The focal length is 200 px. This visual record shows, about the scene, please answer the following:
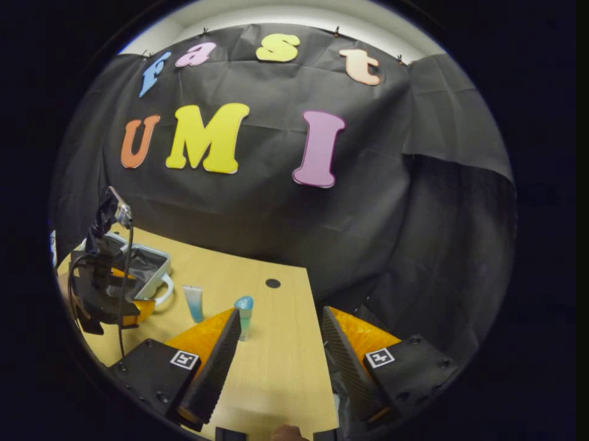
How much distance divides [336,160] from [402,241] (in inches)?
19.86

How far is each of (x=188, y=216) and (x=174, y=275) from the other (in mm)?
300

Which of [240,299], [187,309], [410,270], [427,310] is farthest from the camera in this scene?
[410,270]

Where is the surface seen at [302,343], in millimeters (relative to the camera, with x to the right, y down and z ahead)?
(25, 362, 403)

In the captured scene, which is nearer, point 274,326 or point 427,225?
point 274,326

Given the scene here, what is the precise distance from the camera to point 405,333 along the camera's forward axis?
0.63m

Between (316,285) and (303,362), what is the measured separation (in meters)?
0.53

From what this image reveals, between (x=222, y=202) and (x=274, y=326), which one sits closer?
(x=274, y=326)

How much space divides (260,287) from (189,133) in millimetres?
743

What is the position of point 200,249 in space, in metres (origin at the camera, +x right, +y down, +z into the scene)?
(-0.414, 0.145, 0.768)

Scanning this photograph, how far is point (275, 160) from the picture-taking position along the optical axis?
26.59 inches

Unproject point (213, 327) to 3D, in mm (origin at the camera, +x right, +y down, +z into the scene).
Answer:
(-52, 80, 100)

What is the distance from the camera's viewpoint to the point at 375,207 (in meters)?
0.76

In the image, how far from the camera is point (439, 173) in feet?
2.02

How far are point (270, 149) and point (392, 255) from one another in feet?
2.48

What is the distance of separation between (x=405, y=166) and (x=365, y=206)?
0.967 feet

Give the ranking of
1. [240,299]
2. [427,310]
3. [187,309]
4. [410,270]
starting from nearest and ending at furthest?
[240,299]
[187,309]
[427,310]
[410,270]

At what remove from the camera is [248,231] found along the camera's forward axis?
0.77 meters

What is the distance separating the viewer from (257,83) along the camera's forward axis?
59.8 centimetres

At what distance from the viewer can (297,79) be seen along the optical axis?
23.61 inches

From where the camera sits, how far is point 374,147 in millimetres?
699

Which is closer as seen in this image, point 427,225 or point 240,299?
point 240,299

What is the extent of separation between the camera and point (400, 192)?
2.436 feet
